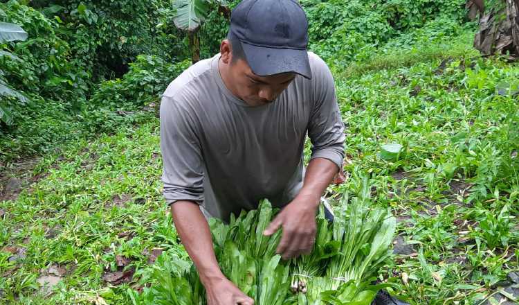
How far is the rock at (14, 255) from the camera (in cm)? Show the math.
Edges: (0, 252), (26, 252)
True span ≈ 22.5 cm
Span in pixels = 26 - 0 = 26 px
Focal length ≈ 450 px
Distance = focal length * true span / span in pixels = 450 * 22.5 / 26 = 389.4 cm
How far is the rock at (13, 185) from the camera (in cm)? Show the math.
Edges: (4, 185), (21, 185)
True span ≈ 20.1 cm
Span in pixels = 21 - 4 = 17 px
Distance = focal length * true span / span in pixels = 450 * 20.1 / 17 = 532.1 cm
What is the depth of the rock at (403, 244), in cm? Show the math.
Edges: (393, 247), (414, 247)
True span ≈ 13.9 cm
Span in pixels = 414 - 393 = 21 px
Distance = focal length * true span / span in pixels = 450 * 13.9 / 21 = 297.9 cm
